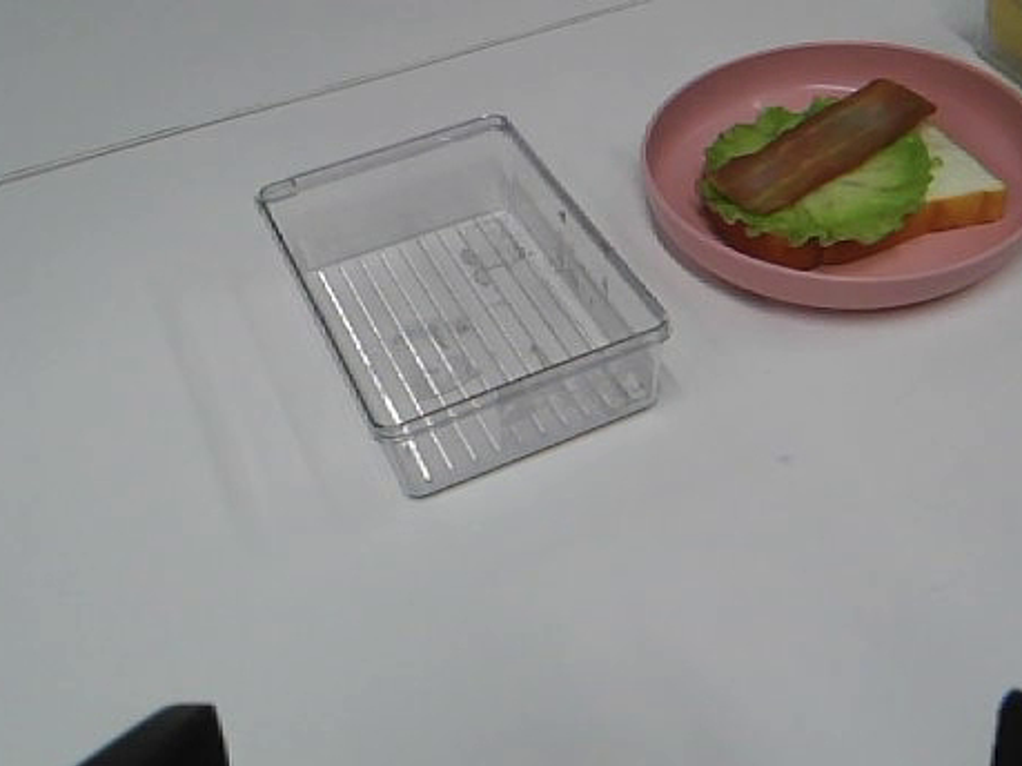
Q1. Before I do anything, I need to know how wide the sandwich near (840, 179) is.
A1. 13.8 centimeters

